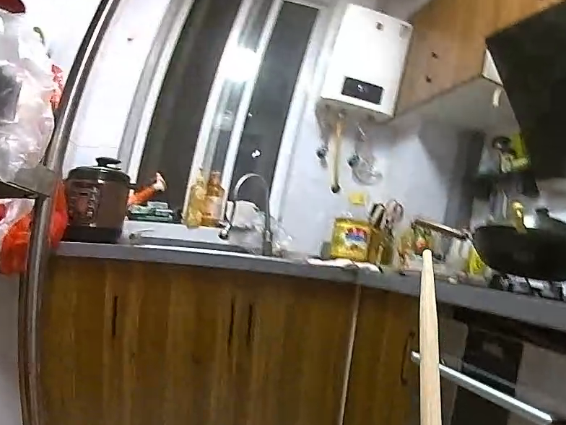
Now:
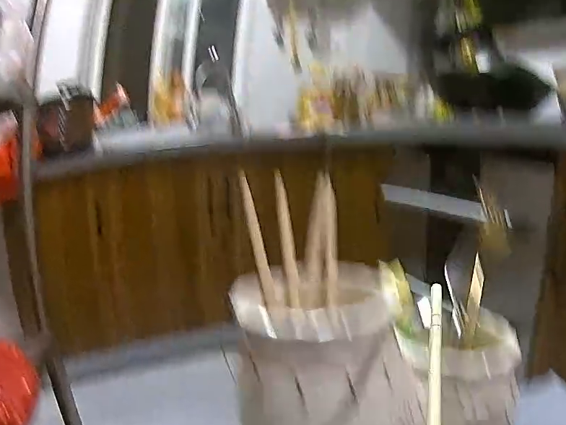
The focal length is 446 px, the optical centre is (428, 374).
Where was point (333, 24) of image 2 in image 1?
[378, 148]
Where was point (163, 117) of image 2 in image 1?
[196, 215]
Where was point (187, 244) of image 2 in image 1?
[201, 363]
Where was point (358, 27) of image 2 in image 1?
[402, 155]
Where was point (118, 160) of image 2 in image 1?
[143, 255]
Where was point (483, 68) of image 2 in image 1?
[529, 225]
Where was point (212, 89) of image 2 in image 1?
[249, 195]
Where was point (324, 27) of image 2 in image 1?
[368, 149]
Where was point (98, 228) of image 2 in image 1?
[113, 325]
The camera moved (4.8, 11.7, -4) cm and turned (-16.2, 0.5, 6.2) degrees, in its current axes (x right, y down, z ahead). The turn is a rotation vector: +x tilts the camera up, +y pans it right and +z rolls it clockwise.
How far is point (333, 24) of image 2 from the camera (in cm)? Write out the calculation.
In image 1: (378, 148)
Lens distortion: too large to triangulate
Estimated depth ≈ 159.7 cm
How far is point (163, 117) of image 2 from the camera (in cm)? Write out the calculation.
In image 1: (196, 215)
Lens distortion: too large to triangulate
Estimated depth ≈ 145.6 cm
